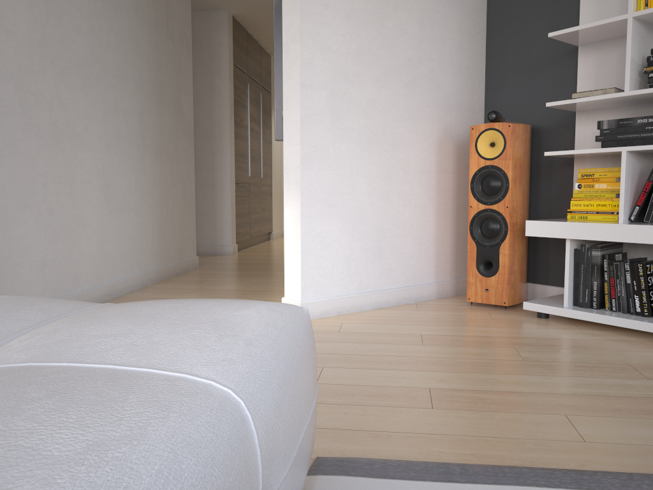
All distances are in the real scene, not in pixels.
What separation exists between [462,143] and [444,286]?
0.89 meters

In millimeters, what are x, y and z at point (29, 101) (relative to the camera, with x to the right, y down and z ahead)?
(-1407, -680, 2675)

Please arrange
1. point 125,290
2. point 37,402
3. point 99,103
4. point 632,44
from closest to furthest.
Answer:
point 37,402
point 632,44
point 99,103
point 125,290

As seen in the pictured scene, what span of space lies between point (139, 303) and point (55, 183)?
7.12 feet

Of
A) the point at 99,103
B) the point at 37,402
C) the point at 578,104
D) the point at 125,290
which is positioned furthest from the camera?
the point at 125,290

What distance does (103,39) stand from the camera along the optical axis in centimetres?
334

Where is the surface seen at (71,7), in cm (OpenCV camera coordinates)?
(-136, -126, 301)

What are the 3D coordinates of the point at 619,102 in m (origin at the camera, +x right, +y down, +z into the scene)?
(1.44, -0.70, 2.79)

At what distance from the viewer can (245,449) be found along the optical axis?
63cm

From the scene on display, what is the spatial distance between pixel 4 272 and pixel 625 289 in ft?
9.27

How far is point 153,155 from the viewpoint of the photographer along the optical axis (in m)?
4.03

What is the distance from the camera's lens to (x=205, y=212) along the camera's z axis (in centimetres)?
596

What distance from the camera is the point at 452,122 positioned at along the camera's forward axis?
343 centimetres

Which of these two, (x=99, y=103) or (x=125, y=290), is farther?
(x=125, y=290)

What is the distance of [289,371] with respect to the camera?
882mm

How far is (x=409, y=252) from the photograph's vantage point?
3280 millimetres

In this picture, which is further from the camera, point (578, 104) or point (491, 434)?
point (578, 104)

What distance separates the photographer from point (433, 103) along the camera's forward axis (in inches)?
131

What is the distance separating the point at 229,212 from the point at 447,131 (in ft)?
10.1

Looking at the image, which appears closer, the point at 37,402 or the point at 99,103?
the point at 37,402

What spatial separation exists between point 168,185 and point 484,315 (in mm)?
2562

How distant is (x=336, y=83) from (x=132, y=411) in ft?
8.30

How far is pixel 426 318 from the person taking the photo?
290 centimetres
